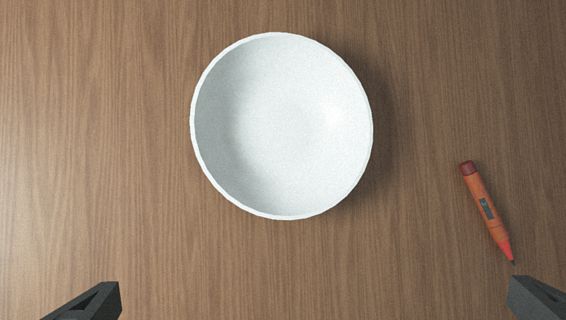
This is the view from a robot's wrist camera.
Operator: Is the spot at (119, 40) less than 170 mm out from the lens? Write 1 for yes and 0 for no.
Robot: 0
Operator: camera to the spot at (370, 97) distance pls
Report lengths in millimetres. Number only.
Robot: 379
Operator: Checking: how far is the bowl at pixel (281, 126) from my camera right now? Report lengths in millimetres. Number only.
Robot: 347
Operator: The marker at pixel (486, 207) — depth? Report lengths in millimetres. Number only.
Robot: 386
